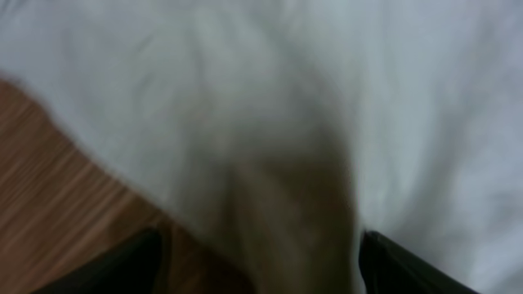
In this camera frame, the fingers aim at the grey garment at (234, 101) once they move up.
Relative to the gripper, the grey garment at (234, 101) is on the left.
